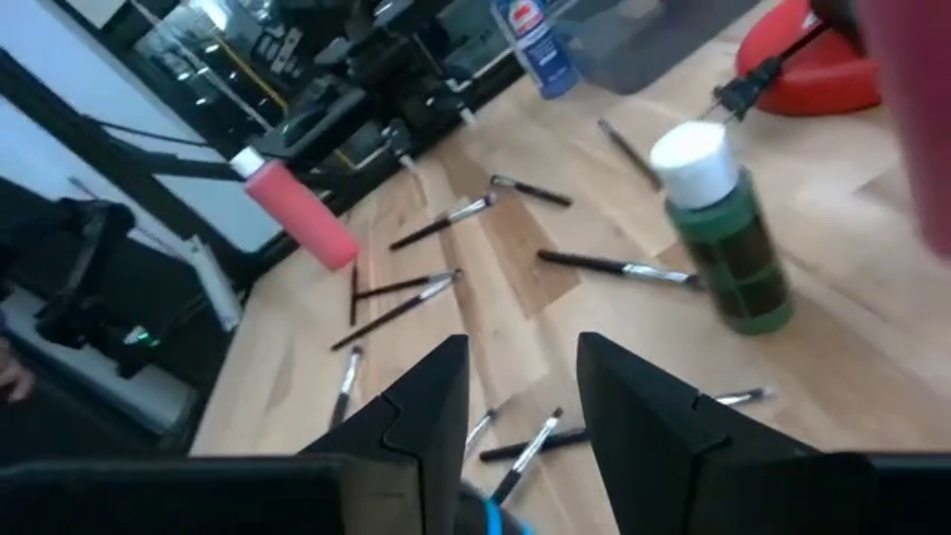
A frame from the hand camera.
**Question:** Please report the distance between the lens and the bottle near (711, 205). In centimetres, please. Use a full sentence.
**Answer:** The estimated depth of the bottle near (711, 205) from the camera is 18.2 cm.

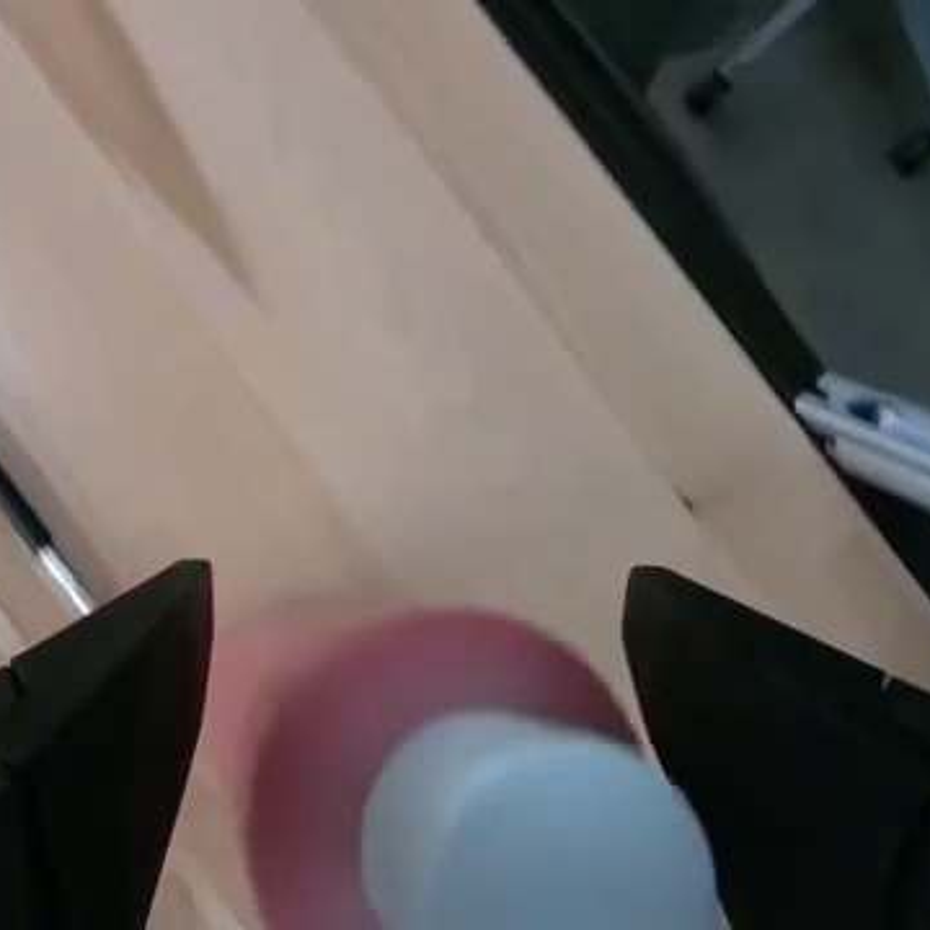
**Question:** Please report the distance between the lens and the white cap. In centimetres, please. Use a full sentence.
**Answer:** The estimated depth of the white cap from the camera is 6.7 cm.

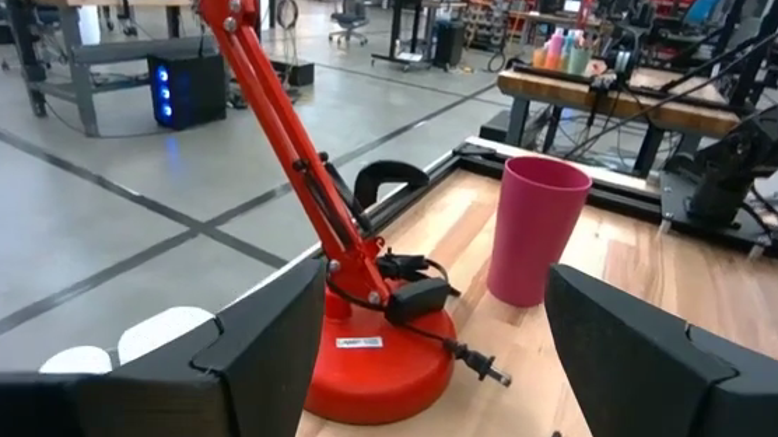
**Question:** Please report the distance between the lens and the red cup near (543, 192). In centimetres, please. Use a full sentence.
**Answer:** The estimated depth of the red cup from the camera is 37.6 cm.

